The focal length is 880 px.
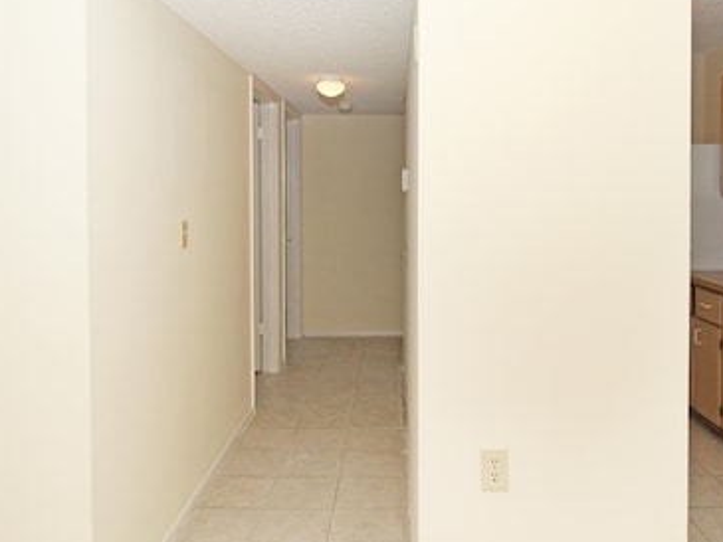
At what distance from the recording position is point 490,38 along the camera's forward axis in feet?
8.14

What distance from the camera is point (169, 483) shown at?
358 cm

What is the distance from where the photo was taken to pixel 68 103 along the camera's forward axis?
2.60 metres

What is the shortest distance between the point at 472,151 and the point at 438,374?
653mm

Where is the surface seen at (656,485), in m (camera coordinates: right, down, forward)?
(0.86, 0.63, 2.50)

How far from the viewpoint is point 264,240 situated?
271 inches

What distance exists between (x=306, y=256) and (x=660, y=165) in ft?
21.4

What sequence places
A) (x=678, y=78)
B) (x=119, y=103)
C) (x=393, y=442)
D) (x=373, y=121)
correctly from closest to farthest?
(x=678, y=78) < (x=119, y=103) < (x=393, y=442) < (x=373, y=121)

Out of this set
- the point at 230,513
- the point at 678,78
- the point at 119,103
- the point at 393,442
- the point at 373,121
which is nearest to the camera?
the point at 678,78

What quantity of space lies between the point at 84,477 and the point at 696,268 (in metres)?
4.07

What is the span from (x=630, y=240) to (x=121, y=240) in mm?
1598

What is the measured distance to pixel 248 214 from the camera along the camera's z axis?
5444 millimetres

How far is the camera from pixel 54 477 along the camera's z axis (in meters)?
2.67

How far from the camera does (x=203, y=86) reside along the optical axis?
13.4ft

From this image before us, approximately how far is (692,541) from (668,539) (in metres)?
1.04

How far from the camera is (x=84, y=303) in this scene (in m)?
2.63

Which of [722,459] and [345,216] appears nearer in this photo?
[722,459]

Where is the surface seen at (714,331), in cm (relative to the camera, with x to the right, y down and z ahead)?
(191, 33, 461)

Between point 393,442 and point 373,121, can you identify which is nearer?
point 393,442

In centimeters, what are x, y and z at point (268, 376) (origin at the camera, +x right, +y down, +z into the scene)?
(-70, 81, 688)

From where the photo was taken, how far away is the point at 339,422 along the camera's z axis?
5.46m

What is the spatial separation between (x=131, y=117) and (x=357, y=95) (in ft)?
11.9

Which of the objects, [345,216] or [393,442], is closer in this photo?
[393,442]
